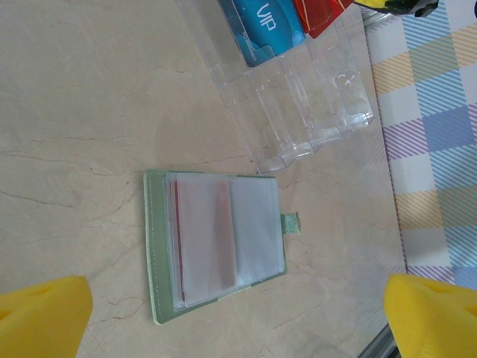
The move from the card holder at (215, 242) to the blue card at (269, 22) in camera left/right, up/down and forward/back is 47 mm to the right, 194 mm up and 35 mm forward.
If the robot picked up the red card at (317, 13), it would carry it to the card holder at (215, 242) by moving it to the left in the frame.
Sliding the card holder at (215, 242) over to the red card at (317, 13) would move it in the image in this vertical direction: up.
